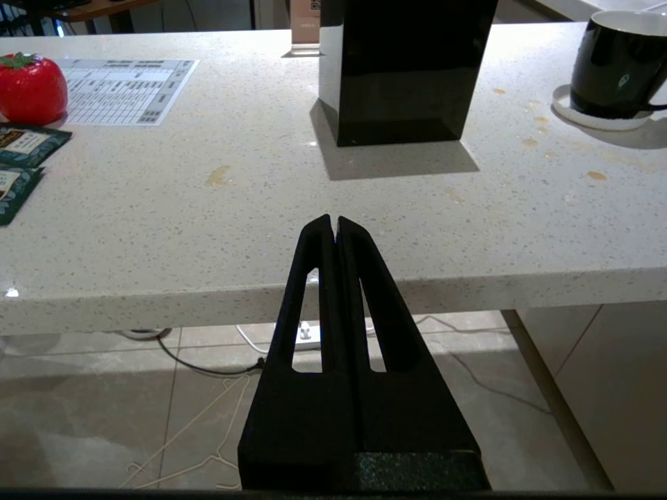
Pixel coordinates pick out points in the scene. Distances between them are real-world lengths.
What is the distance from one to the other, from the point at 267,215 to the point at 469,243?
16.5cm

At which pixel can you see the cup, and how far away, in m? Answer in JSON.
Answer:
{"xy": [621, 66], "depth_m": 0.485}

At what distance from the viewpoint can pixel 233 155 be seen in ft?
1.486

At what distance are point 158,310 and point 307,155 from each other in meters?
0.224

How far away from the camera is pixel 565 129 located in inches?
20.75

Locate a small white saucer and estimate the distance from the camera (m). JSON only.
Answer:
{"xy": [601, 121], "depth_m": 0.520}

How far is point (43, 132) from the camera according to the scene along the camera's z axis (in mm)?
451

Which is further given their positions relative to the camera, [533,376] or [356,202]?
[533,376]

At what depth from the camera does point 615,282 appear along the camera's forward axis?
36.3cm

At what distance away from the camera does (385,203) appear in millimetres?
403

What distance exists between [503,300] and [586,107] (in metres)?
0.301

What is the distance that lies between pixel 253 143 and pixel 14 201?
0.754 ft

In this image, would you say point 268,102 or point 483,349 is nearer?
point 268,102

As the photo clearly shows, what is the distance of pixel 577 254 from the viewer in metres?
0.364

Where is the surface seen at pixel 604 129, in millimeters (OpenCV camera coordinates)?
(297, -133, 526)

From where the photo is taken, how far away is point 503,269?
34.7 cm

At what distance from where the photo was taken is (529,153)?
0.481 metres

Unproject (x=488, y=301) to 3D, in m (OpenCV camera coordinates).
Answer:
(0.116, 0.039, 0.355)

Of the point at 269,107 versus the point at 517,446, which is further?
the point at 517,446
